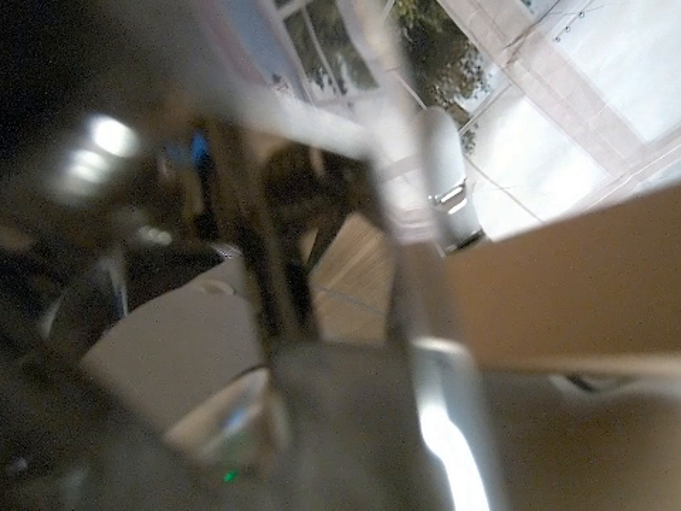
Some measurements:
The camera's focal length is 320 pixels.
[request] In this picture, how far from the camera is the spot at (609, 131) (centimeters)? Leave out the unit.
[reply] 29.2
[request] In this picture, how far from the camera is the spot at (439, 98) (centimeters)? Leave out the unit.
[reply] 32.9
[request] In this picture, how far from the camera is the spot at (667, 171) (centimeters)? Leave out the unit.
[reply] 30.3
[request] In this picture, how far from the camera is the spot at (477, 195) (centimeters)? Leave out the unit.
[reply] 37.7
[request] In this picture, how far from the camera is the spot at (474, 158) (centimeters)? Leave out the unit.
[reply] 34.7
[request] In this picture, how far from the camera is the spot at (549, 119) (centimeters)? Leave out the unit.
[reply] 29.5
